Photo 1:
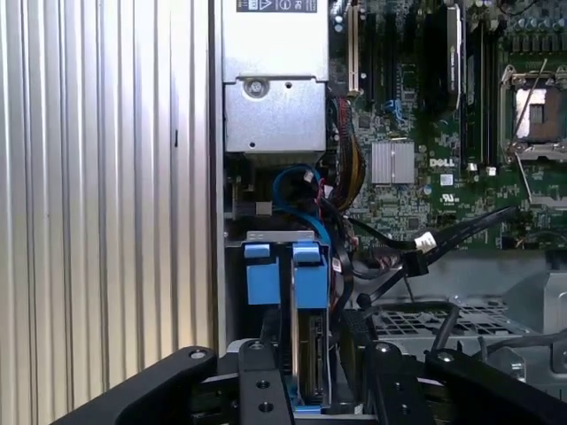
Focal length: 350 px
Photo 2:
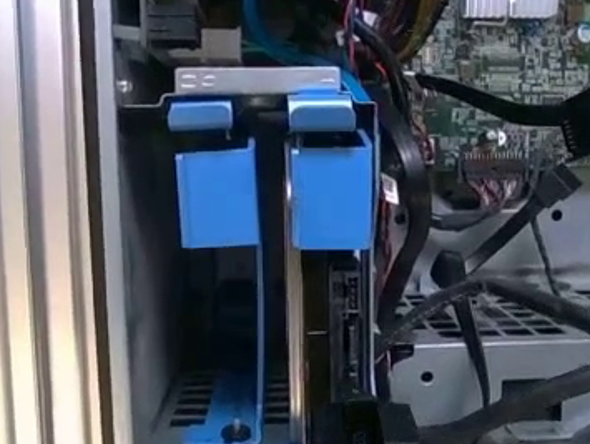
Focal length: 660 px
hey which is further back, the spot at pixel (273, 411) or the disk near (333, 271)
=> The spot at pixel (273, 411).
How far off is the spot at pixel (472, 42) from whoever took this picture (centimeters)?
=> ~30.9 centimeters.
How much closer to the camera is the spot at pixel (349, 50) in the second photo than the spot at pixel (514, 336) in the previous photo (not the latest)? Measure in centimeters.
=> 6.6 centimeters.
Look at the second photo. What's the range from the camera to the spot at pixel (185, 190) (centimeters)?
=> ~17.5 centimeters.
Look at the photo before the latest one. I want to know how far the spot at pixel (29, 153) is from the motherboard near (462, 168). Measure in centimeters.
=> ~46.3 centimeters.
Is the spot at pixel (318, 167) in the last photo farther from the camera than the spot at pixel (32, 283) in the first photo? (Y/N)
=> N.
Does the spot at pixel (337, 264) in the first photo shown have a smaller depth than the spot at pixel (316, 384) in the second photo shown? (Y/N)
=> N.
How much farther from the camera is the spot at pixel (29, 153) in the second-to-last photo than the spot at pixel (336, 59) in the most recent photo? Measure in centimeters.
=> 14.8 centimeters.
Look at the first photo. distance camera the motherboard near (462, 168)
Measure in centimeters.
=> ~36.2 centimeters.
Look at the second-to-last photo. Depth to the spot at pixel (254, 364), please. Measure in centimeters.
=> ~10.0 centimeters.
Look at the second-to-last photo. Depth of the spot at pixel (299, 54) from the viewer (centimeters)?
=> ~21.4 centimeters.
